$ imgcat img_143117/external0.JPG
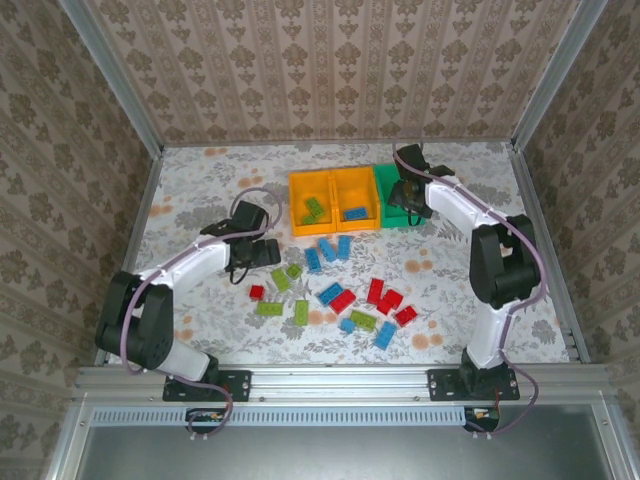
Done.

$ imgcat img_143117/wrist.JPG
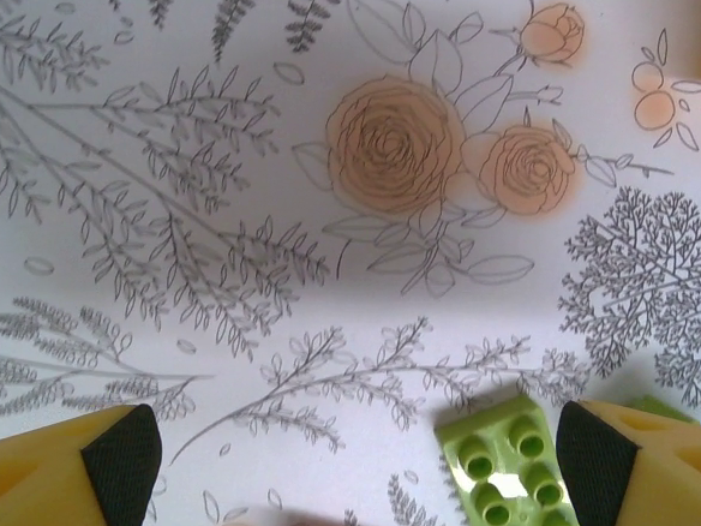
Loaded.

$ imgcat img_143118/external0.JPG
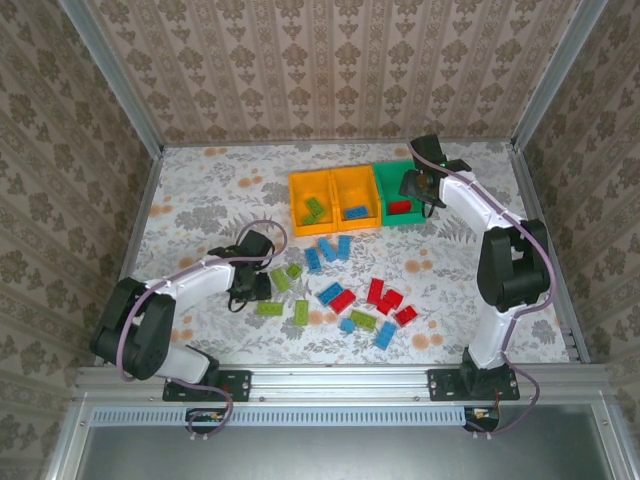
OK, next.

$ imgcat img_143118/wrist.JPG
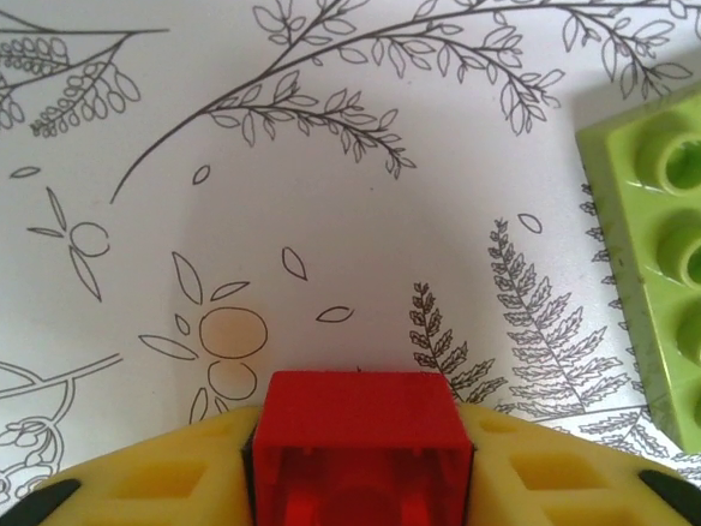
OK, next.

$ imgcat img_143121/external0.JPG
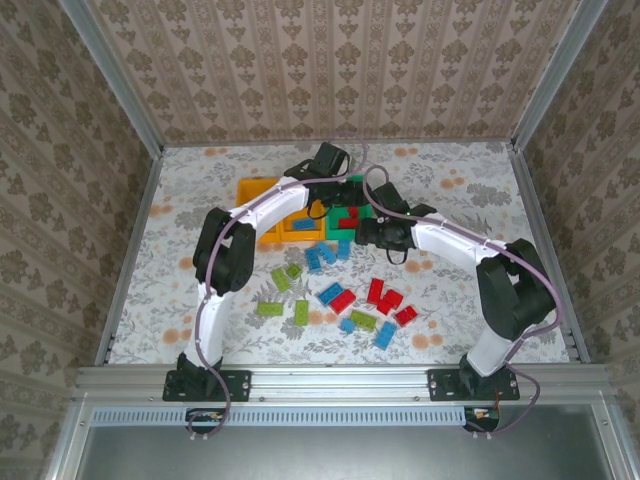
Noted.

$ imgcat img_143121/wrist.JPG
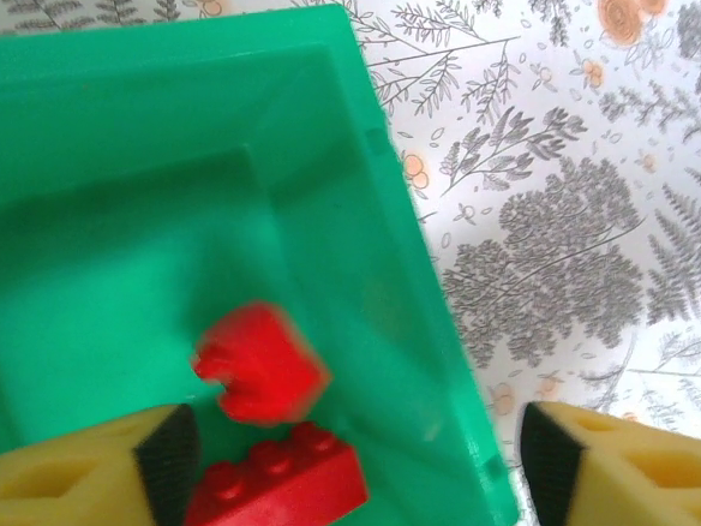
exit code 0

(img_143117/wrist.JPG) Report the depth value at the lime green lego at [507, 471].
13.9 centimeters
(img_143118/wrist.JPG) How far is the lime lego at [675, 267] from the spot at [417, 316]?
4.2 centimeters
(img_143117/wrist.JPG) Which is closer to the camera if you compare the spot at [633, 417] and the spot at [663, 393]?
The spot at [633, 417]
